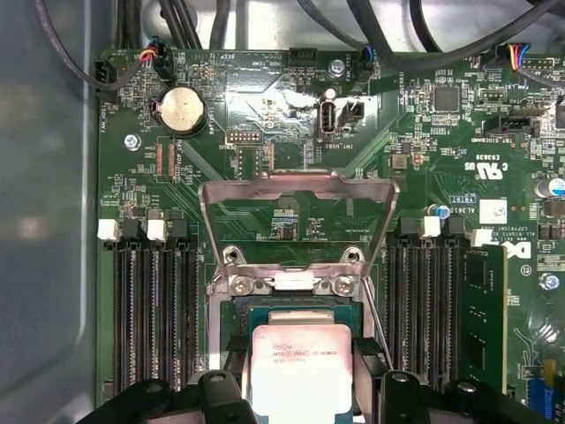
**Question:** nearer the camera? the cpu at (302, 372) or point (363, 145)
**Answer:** The cpu at (302, 372).

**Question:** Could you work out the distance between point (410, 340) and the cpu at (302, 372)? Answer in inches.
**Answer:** 2.2 in.

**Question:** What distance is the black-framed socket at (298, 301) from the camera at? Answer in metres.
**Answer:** 0.155 m.

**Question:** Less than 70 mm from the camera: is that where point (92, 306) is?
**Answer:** Nope.

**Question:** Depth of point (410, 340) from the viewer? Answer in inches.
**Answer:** 6.4 in.

